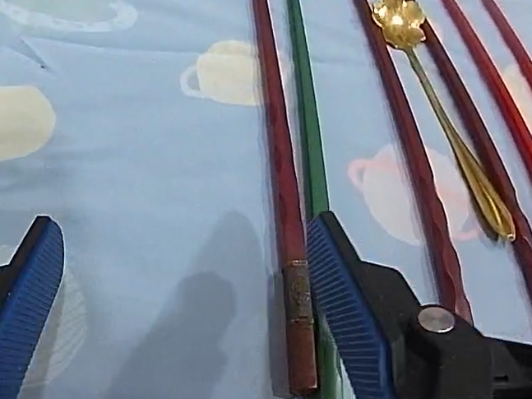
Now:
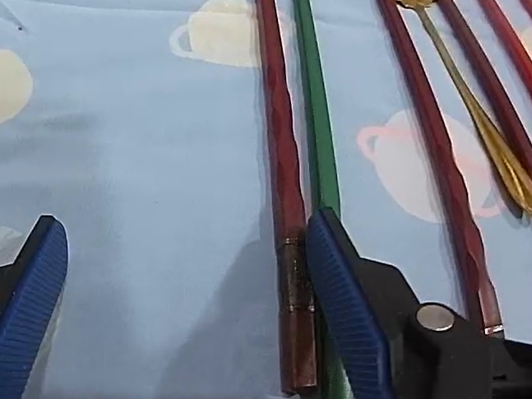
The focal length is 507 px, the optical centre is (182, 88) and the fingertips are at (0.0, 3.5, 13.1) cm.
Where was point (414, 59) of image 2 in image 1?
[402, 97]
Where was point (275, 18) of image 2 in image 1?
[275, 58]
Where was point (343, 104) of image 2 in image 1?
[335, 139]
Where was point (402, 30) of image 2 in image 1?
[391, 69]
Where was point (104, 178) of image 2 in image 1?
[121, 206]
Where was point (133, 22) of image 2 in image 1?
[146, 63]
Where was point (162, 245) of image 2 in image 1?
[176, 267]
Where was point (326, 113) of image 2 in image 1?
[319, 145]
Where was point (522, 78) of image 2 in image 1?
[501, 112]
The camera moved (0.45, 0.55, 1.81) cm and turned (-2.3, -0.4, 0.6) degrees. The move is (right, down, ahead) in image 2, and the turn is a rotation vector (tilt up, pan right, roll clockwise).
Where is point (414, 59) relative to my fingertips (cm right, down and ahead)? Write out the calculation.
In image 1: (402, 97)
Lens distortion: too large to triangulate
Estimated depth ≈ 16.6 cm
Right of the camera ≈ 8.2 cm
Down from the camera ≈ -1.0 cm
From the fingertips = (right, down, depth) - fingertips = (8.2, -1.0, 16.6) - (0.0, 3.5, 13.1) = (8.2, -4.5, 3.5) cm
Would closing now pinch that exact spot? no
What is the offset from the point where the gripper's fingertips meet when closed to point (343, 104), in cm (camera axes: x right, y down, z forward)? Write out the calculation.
In image 1: (335, 139)
Lens distortion: too large to triangulate
Estimated depth ≈ 15.8 cm
Right of the camera ≈ 5.2 cm
Down from the camera ≈ 0.5 cm
From the fingertips = (right, down, depth) - fingertips = (5.2, 0.5, 15.8) - (0.0, 3.5, 13.1) = (5.2, -3.0, 2.7) cm
Would closing now pinch that exact spot? no
